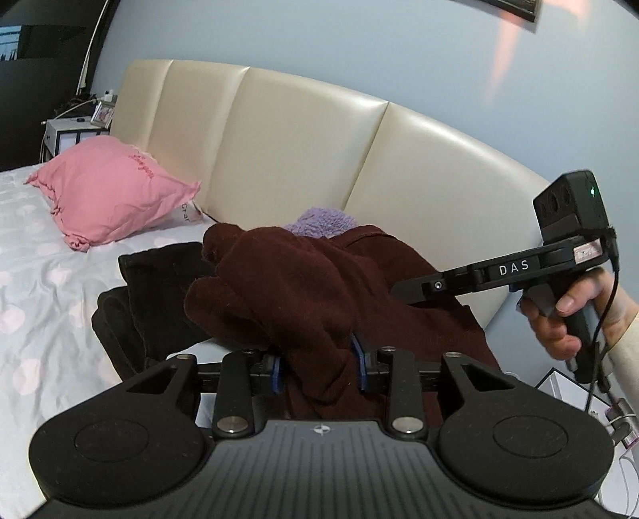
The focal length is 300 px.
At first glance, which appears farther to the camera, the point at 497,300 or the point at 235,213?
the point at 235,213

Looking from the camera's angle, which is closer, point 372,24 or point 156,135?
point 372,24

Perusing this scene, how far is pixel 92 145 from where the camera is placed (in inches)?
30.63

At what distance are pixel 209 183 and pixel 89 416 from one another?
1007mm

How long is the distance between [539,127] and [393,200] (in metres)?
0.447

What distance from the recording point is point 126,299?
32.1 centimetres

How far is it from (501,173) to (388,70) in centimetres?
41.1

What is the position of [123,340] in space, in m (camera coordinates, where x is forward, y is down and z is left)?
(0.298, 0.089, 0.242)

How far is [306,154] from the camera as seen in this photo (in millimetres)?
758

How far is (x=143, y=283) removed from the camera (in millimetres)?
326

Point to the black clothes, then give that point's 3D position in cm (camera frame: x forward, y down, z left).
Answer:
(156, 296), at (33.0, 3.5, 20.7)

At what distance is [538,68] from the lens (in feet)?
1.593

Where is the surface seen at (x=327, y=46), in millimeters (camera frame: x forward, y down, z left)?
(721, -668, -14)

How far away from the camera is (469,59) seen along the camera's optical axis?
1.866ft

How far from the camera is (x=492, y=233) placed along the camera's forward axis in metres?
0.600

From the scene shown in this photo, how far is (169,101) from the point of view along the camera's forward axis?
940 millimetres

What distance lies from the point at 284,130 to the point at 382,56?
1.168 feet

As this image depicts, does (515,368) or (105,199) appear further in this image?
(515,368)

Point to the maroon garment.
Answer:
[304,288]
